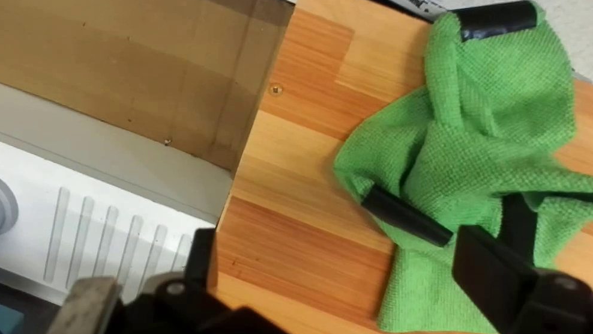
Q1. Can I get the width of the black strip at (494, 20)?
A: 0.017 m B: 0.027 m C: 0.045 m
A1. A: 0.017 m

